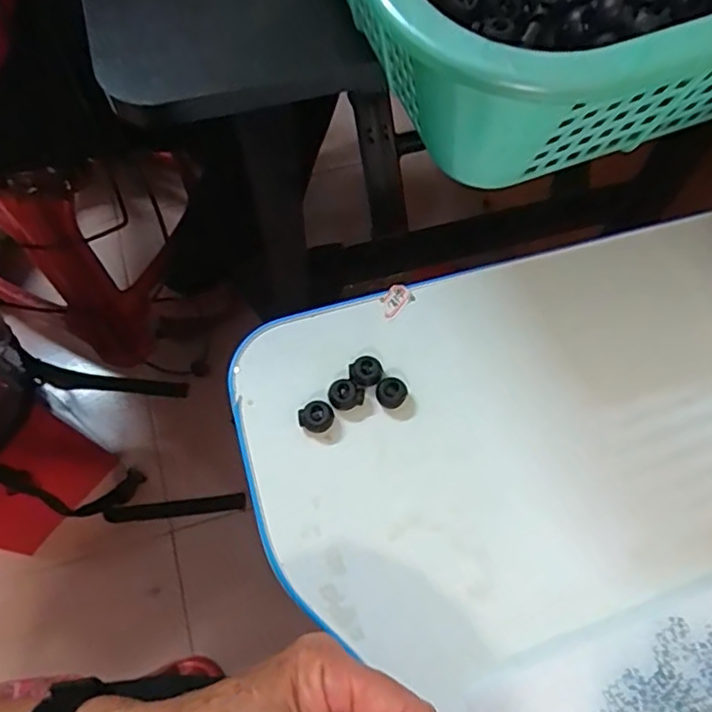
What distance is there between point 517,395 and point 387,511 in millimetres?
103

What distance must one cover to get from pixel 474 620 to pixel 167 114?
0.989ft

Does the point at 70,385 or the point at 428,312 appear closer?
the point at 428,312

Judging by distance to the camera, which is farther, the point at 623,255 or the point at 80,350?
the point at 80,350

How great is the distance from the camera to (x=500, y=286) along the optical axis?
0.385 meters

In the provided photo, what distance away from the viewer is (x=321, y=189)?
4.230 feet

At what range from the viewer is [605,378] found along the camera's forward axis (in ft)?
1.210

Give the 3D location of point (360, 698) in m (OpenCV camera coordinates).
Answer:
(0.002, 0.136, 0.243)

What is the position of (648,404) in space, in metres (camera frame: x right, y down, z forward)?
(0.172, 0.029, 0.362)

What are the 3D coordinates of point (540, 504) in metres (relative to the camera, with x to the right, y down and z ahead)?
(0.101, 0.081, 0.337)

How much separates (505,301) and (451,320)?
0.036 meters

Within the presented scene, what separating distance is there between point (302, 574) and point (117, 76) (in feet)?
0.903

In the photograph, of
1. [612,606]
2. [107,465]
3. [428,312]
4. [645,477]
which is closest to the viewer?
[612,606]

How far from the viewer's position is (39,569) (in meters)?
0.952

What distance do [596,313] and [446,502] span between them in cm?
15.3

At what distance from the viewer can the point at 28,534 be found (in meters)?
0.902

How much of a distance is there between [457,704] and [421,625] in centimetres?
3.9

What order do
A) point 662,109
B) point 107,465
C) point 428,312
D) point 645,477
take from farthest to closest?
1. point 107,465
2. point 428,312
3. point 645,477
4. point 662,109

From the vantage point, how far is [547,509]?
33.5cm

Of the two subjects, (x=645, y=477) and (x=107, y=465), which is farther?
(x=107, y=465)

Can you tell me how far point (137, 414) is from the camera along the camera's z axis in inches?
41.21

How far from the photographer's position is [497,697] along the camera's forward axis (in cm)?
29.4

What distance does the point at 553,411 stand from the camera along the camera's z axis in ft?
1.184
